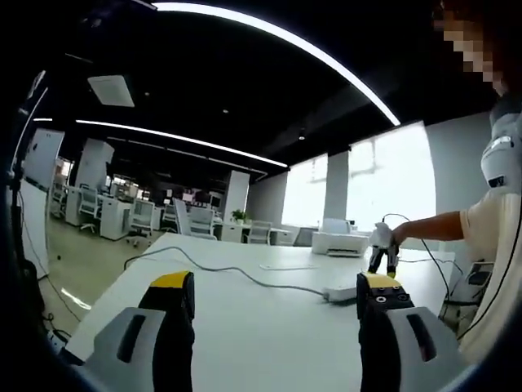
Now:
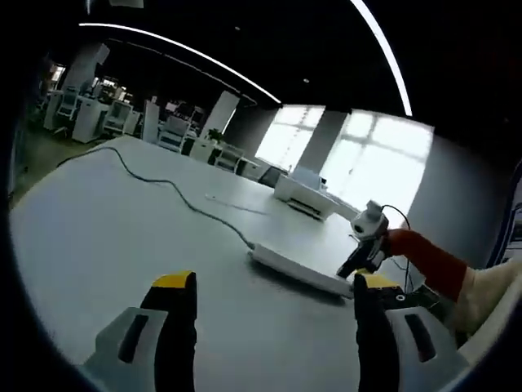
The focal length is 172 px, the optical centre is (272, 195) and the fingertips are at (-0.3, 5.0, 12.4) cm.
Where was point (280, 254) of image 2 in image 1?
[344, 289]
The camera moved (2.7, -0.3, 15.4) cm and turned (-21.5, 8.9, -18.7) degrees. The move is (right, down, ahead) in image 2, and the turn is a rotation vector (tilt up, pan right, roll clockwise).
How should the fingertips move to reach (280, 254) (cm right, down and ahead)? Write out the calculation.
Same point in image 1: (344, 289)
Lens distortion: too large to triangulate
Estimated depth ≈ 28.4 cm
Right of the camera ≈ 1.3 cm
Down from the camera ≈ 10.2 cm
From the fingertips = (right, down, depth) - fingertips = (1.3, 10.2, 28.4) - (-0.3, 5.0, 12.4) = (1.6, 5.2, 16.0) cm
Between the fingers? no
